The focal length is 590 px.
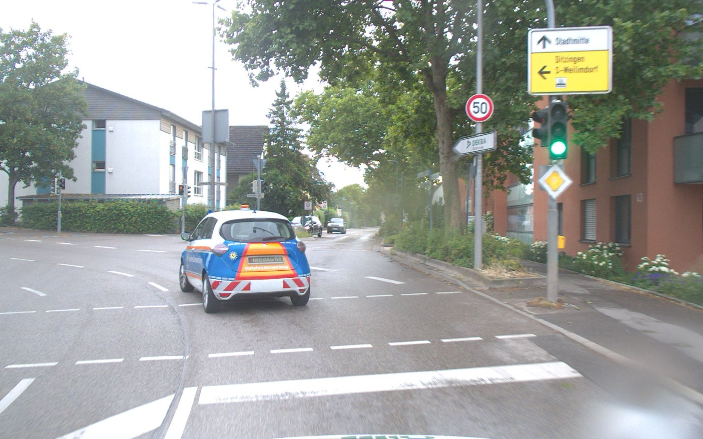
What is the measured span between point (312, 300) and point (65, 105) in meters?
34.9

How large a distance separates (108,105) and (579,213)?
3377 centimetres

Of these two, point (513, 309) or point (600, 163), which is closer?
point (513, 309)

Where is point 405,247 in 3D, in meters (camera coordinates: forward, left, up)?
(18.21, -1.47, -0.93)

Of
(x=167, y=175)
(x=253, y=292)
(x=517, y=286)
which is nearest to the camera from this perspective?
(x=253, y=292)

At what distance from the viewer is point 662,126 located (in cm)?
1689

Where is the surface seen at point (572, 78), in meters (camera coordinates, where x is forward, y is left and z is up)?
(9.40, -3.41, 2.09)

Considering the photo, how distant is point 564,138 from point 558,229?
417 cm

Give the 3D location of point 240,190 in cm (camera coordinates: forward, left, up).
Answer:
(6279, 1247, 258)

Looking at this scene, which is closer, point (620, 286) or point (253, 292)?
point (253, 292)

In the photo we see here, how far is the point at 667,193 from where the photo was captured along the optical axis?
55.4 ft

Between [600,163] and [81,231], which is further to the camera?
[81,231]

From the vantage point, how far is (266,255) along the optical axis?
8.82m

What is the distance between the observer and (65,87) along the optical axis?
36.4 meters

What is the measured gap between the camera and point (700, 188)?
16.8 meters

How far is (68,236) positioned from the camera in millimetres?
29353

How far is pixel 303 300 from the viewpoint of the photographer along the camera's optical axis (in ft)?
31.2

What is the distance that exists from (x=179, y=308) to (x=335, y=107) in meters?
34.0

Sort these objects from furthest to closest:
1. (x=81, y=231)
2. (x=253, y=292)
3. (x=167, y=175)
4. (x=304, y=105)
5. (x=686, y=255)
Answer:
(x=304, y=105) > (x=167, y=175) > (x=81, y=231) > (x=686, y=255) > (x=253, y=292)

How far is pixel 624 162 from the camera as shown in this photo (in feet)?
64.8

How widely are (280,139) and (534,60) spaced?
188 ft

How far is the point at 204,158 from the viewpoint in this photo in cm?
5222

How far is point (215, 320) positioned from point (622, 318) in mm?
5739
